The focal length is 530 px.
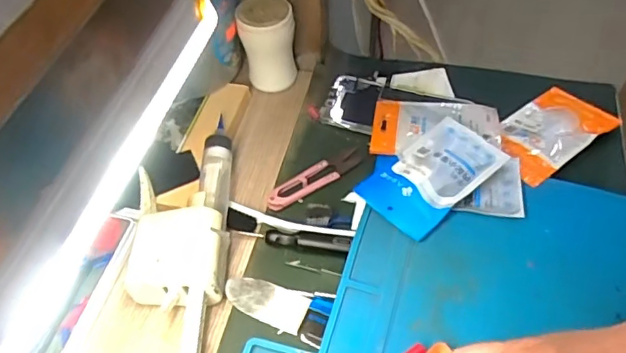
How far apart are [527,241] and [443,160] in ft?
0.309

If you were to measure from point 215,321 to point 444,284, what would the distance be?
0.175m

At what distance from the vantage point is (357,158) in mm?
486

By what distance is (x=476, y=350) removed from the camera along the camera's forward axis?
0.309 m

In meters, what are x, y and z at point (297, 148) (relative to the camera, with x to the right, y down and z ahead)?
(-0.014, -0.026, 0.495)

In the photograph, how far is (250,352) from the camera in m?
0.376

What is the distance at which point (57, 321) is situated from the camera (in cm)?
39.9

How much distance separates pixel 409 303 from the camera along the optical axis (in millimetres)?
386

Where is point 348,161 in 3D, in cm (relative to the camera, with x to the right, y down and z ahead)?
(3.3, -1.4, 48.4)

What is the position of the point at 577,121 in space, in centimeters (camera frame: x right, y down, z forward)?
(24.7, -5.2, 49.1)

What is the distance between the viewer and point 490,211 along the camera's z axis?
429 millimetres

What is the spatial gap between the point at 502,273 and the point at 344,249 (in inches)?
4.77

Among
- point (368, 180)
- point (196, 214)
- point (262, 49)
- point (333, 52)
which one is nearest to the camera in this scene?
point (196, 214)

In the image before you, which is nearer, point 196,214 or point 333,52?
point 196,214

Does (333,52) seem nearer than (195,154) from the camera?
No

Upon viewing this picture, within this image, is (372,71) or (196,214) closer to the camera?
(196,214)

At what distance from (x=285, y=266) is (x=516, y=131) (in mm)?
252

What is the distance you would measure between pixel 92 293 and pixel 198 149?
5.84 inches

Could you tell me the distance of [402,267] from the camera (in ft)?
1.312

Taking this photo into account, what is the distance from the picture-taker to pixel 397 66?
1.839 ft

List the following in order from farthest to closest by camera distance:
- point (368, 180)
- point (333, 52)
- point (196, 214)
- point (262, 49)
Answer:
point (333, 52), point (262, 49), point (368, 180), point (196, 214)

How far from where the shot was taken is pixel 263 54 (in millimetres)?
506

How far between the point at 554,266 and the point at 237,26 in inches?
13.47
